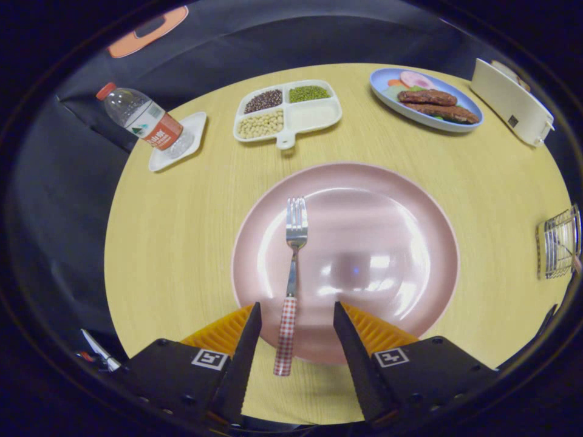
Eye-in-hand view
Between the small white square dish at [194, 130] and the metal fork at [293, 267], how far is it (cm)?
Around 32.9 cm.
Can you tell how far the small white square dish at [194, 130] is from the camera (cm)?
Around 30.1 cm.
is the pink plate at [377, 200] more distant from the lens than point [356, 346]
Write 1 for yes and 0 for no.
1
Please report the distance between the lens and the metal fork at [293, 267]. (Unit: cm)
Estimated at 18.4 cm.
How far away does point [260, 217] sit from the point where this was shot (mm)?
Around 200 mm.
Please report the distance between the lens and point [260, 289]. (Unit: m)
The depth is 0.189 m.
